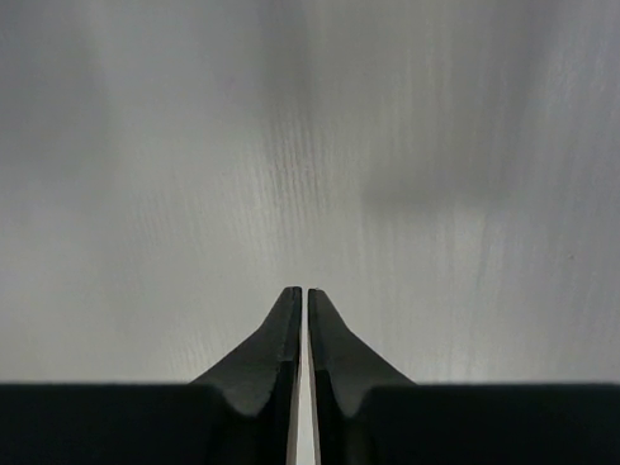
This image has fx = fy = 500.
- farther from camera: pixel (53,356) or pixel (164,170)?
- Pixel (53,356)
- Does pixel (152,151) fall at a range of less than 10 cm from the camera? (yes/no)
- No
- From the camera's point of view, how much farther is pixel (614,3) than pixel (176,408)?
- 9.7 cm
- Is the separation between pixel (424,80) and the camera under 40 cm? (yes/no)
- Yes
- What's the depth of pixel (128,290) in this frame?
- 22.3 cm
